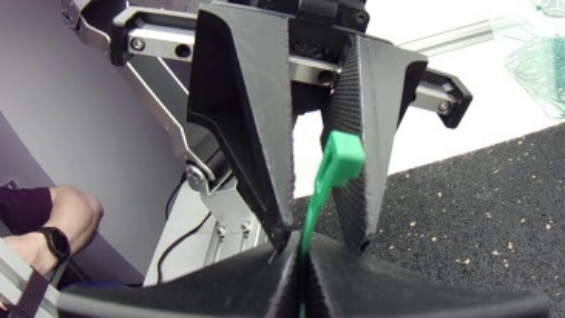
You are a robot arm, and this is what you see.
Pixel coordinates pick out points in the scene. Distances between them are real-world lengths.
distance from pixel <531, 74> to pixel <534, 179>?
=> 0.191 m
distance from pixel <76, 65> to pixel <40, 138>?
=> 0.443 m
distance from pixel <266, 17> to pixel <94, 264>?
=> 1.681 m
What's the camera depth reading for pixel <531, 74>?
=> 0.424 m
